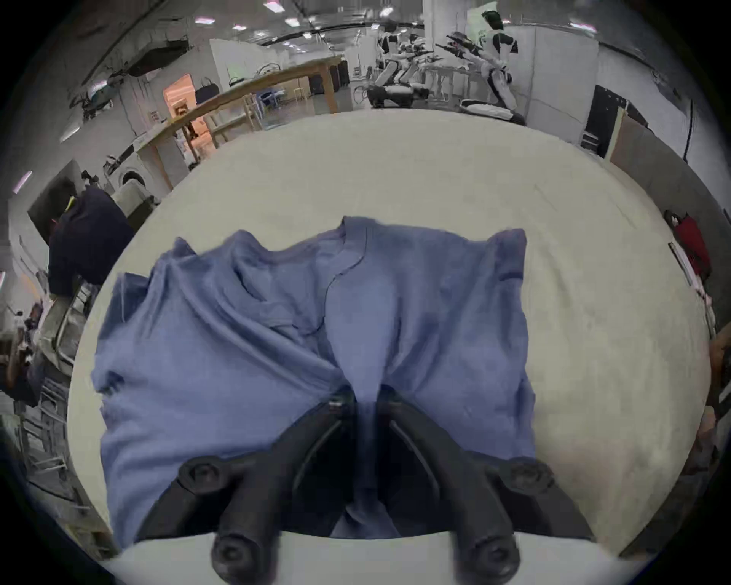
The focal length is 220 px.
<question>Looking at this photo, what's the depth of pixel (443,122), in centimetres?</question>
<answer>Its depth is about 46cm.</answer>
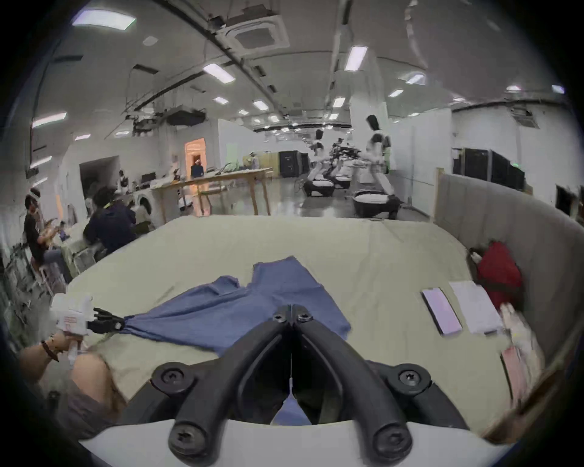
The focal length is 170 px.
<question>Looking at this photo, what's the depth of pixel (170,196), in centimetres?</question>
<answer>Its depth is about 239cm.</answer>
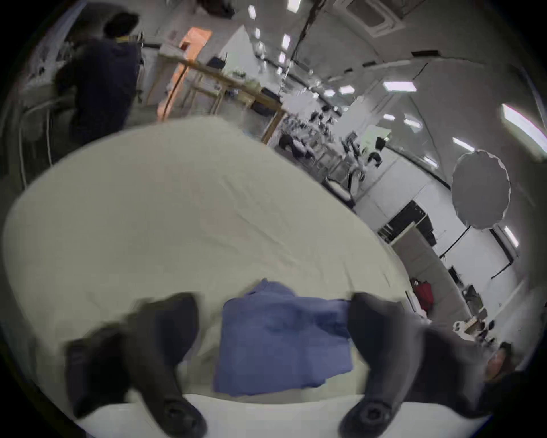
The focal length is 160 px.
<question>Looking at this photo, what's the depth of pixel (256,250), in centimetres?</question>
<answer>Its depth is about 31cm.</answer>
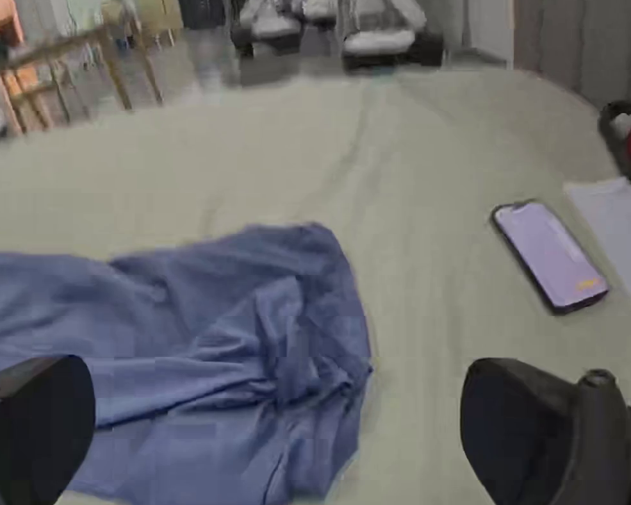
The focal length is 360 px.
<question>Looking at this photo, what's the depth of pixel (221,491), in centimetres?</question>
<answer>Its depth is about 21cm.</answer>
